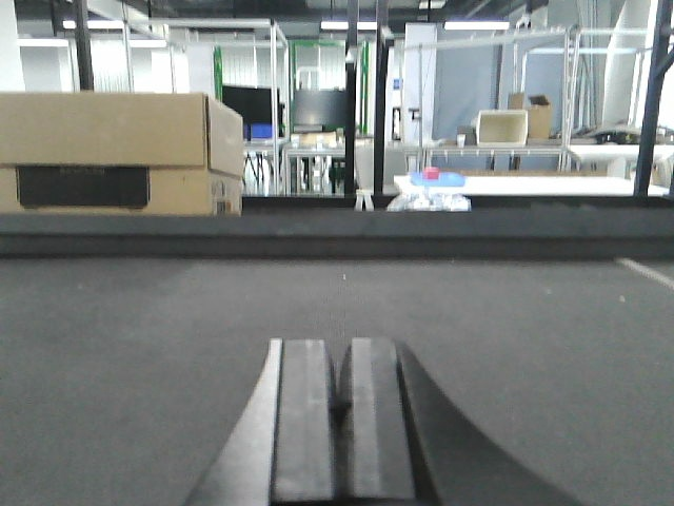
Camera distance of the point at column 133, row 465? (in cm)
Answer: Close to 39.8 cm.
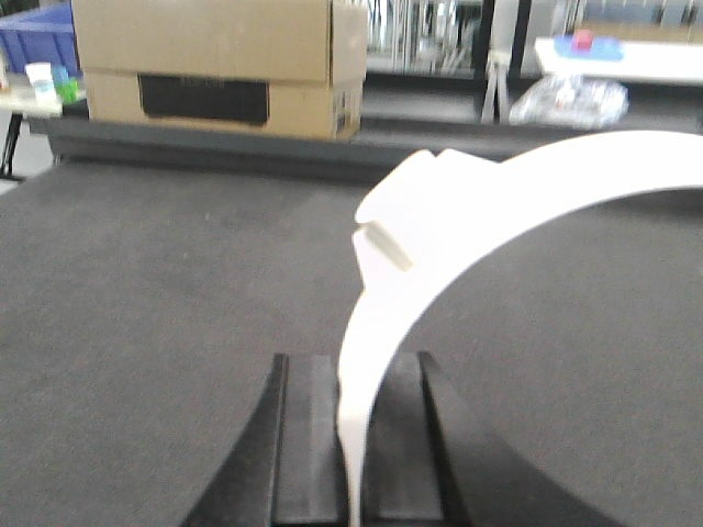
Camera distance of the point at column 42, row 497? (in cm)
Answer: Close to 41.3 cm.
